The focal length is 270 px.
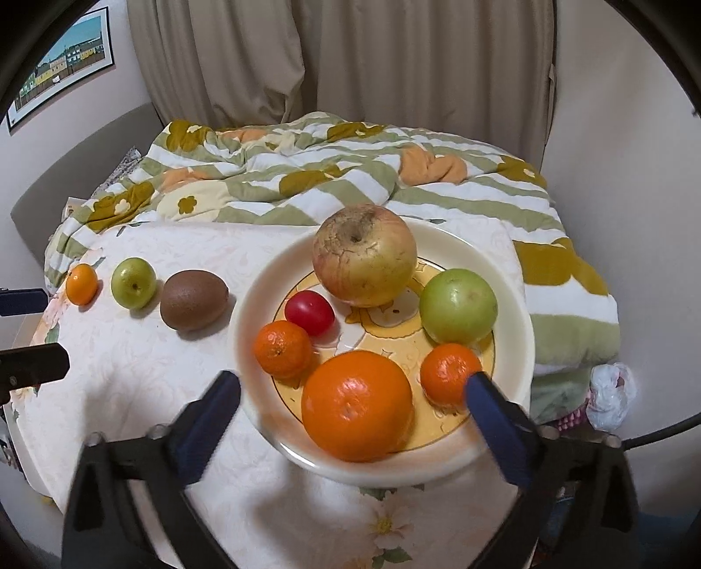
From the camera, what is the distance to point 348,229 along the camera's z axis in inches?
6.70

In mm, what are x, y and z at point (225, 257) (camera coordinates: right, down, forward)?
(-131, -44, 258)

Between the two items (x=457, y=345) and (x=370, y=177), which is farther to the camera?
(x=370, y=177)

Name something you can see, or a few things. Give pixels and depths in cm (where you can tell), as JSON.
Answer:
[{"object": "small red fruit", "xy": [309, 312], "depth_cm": 17.4}, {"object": "big reddish-yellow apple", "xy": [365, 256], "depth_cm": 15.6}, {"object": "white plastic bag", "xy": [611, 394]}, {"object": "cream plate", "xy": [513, 307], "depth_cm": 16.3}, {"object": "large orange", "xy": [357, 405], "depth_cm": 11.5}, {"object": "green apple", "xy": [458, 305], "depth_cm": 14.9}]

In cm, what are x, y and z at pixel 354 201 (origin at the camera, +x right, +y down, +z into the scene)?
(0.6, -21.0, 55.6)

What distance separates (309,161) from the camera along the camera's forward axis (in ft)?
2.55

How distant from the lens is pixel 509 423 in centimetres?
7.0

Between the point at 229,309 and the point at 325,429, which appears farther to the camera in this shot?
the point at 229,309

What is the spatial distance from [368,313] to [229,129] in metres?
1.38

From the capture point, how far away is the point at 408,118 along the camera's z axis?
105.3 cm

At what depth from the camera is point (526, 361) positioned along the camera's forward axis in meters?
0.14

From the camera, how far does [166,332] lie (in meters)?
0.20

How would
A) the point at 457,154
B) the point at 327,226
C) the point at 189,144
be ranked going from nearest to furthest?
the point at 327,226
the point at 457,154
the point at 189,144

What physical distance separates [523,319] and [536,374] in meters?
0.26

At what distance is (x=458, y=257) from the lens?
0.673 ft

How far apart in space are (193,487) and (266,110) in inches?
58.09

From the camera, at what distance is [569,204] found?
679 millimetres

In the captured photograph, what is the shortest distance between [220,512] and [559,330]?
440 millimetres
